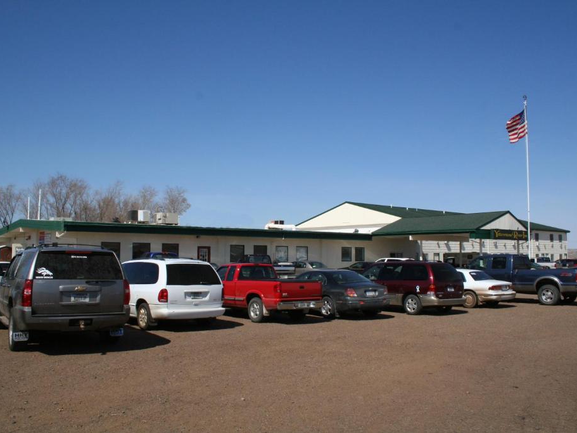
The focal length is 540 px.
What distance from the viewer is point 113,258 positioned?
34.3 ft

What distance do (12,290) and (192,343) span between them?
141 inches

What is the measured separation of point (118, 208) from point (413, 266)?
5378 centimetres

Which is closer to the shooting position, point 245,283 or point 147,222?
point 245,283

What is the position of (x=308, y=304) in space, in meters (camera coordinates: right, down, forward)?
(0.55, 2.40, 14.79)

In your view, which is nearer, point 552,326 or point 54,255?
point 54,255

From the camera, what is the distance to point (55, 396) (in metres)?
6.99

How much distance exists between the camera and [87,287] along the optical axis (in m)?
9.83

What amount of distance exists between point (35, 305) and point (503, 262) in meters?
18.5

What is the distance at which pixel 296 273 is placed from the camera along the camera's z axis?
2618 centimetres

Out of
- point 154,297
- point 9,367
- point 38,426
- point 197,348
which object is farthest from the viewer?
point 154,297

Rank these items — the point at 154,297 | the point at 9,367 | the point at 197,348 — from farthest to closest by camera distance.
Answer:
1. the point at 154,297
2. the point at 197,348
3. the point at 9,367

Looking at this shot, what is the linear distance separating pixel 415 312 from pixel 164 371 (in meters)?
10.6

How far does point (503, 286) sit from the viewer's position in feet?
64.4

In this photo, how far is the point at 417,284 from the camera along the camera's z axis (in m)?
17.1

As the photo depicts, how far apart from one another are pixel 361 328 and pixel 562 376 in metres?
5.91

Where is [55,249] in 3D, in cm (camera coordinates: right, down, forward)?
(-430, 61, 995)

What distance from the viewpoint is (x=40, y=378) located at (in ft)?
26.1

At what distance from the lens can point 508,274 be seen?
2203 cm

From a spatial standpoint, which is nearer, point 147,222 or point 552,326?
point 552,326

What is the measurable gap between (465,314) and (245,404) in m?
12.5

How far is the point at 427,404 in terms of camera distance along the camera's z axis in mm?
6874

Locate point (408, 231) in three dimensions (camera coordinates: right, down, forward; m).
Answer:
(9.04, 1.10, 41.02)
